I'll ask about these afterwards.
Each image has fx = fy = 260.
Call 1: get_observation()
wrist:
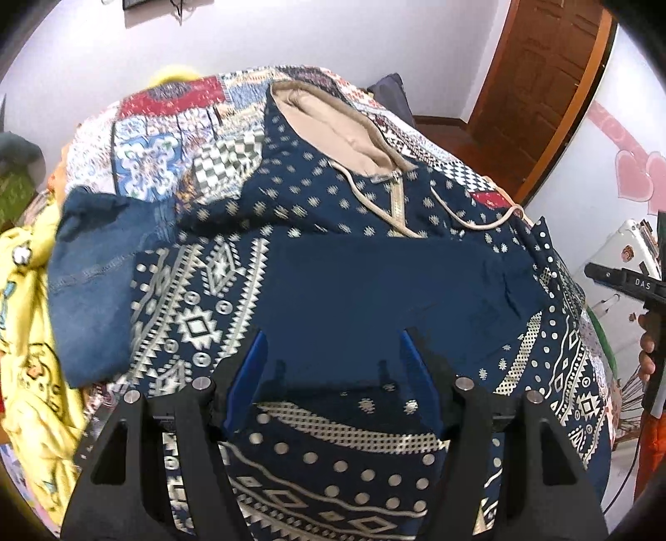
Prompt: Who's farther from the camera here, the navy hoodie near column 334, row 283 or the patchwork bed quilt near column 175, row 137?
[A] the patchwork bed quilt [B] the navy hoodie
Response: [A]

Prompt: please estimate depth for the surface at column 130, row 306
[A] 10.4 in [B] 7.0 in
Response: [B]

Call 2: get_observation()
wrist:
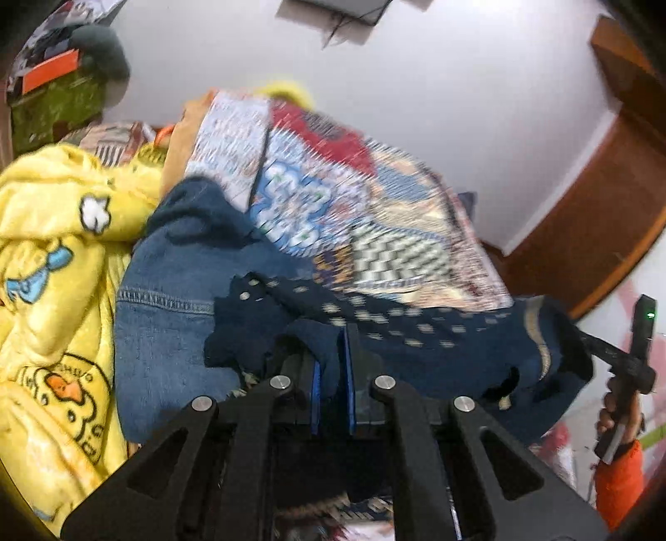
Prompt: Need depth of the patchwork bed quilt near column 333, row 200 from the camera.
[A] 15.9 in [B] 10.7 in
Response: [A]

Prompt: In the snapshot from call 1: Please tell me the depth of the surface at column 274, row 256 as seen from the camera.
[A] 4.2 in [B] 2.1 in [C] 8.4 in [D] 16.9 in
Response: [C]

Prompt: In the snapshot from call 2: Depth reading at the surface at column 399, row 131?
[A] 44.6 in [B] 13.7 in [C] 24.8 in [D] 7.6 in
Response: [A]

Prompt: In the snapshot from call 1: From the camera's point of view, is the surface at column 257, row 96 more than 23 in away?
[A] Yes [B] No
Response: [B]

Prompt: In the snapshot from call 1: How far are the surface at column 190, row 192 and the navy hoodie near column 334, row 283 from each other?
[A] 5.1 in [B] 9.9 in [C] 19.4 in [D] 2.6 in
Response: [B]

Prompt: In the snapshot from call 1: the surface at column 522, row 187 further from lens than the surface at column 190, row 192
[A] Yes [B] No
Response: [A]

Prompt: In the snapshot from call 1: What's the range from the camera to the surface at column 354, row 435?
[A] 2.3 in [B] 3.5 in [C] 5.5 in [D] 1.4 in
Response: [C]

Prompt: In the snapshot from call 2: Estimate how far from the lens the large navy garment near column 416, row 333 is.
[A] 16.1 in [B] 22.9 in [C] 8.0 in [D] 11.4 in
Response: [C]

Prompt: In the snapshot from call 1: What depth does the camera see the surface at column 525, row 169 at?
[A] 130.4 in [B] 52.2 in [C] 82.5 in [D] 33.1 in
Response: [B]

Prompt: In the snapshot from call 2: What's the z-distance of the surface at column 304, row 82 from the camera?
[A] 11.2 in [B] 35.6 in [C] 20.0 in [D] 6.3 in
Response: [B]

